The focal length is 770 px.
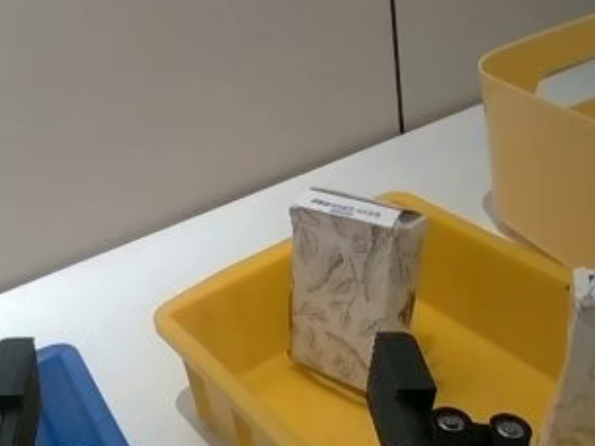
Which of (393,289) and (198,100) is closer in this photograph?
(393,289)

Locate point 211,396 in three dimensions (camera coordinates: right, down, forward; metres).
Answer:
(-0.046, 0.093, 0.407)

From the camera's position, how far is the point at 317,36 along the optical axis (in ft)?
2.113

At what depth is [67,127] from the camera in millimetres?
541

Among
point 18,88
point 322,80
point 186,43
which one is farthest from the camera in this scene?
point 322,80

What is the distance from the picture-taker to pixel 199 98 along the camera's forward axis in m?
0.600

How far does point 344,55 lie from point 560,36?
179 mm

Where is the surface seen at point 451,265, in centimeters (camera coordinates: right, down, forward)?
(8.5, 2.5, 45.1)

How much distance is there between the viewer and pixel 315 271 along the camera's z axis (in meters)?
0.409

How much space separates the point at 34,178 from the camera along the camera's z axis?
541mm

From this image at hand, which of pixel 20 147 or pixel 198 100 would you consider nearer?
pixel 20 147

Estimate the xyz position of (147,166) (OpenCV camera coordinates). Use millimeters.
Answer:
(-118, -44, 595)

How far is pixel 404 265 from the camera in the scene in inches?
14.98

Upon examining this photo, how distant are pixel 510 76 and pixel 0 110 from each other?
1.134 ft

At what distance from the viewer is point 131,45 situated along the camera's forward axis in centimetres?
54.7

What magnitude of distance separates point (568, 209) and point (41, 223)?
35.7 cm

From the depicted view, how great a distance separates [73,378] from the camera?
365 mm

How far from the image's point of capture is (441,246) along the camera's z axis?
17.75 inches

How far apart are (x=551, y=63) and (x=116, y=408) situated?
1.227 feet

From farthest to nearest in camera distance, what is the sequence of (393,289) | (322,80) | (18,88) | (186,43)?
(322,80) → (186,43) → (18,88) → (393,289)

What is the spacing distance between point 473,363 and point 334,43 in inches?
12.64

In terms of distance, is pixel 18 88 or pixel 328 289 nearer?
pixel 328 289

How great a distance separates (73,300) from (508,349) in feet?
0.976
